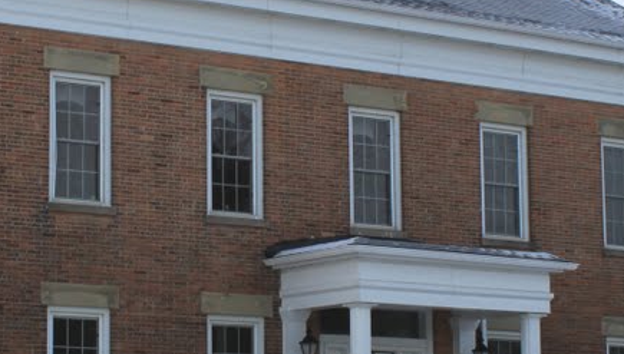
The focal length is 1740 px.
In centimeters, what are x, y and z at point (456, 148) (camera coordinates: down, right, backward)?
(-46, 231, -2815)

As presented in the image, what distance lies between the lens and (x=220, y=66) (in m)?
25.7

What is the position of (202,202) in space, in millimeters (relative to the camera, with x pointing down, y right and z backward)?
(376, -1586, -25358)

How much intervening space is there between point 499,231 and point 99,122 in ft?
24.5

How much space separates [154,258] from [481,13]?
23.9 ft

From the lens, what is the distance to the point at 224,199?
25.7 meters

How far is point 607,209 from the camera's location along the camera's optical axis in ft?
98.7

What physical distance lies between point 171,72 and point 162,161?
1.31m

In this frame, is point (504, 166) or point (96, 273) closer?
point (96, 273)

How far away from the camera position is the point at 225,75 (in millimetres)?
25702

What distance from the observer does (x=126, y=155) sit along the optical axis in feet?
81.0

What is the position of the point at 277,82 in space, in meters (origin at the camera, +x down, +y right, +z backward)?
(-1.42, -0.52, -26.22)

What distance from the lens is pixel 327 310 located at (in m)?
26.5

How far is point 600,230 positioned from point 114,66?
374 inches

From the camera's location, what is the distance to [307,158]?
26489 mm

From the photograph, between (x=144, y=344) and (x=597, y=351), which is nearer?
(x=144, y=344)

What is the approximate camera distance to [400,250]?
24.7 metres

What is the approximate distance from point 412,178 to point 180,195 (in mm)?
4260

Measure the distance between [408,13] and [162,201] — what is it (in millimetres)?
5150

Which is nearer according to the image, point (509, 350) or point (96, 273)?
point (96, 273)

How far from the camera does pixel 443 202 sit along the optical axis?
27.9 metres
